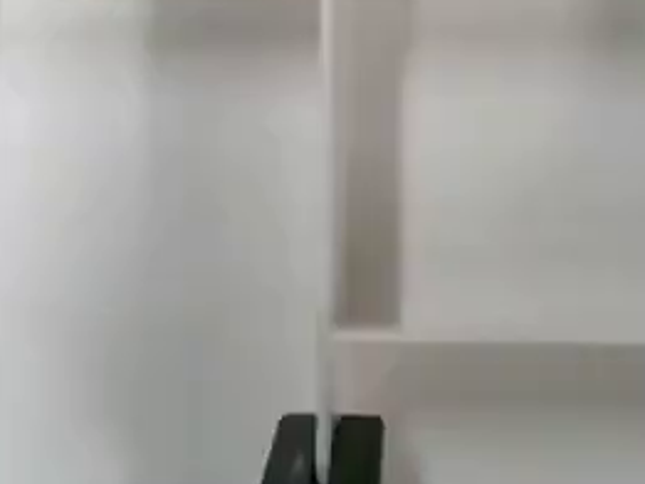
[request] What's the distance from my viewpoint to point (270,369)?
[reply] 18.6 cm
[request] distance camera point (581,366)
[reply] 18.3 cm
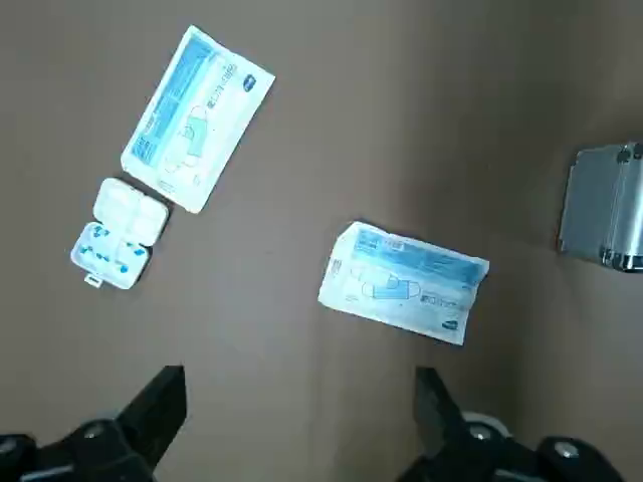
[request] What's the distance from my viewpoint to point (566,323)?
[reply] 62.6 cm
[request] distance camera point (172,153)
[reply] 60.2 cm
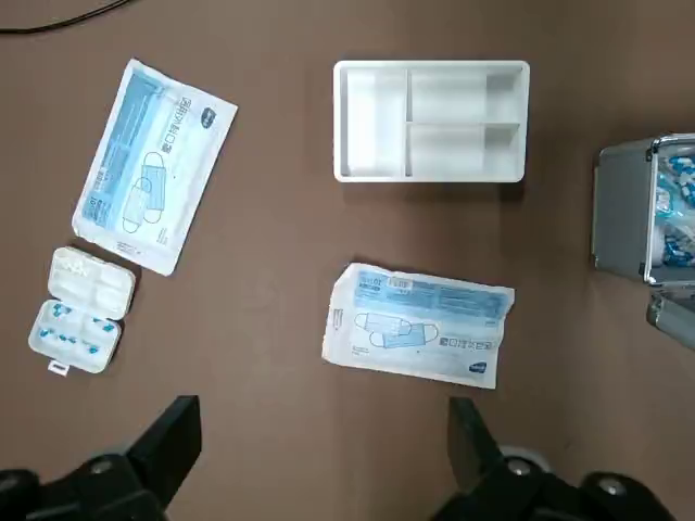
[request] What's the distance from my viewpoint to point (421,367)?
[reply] 57.9 cm
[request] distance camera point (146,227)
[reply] 56.0 cm
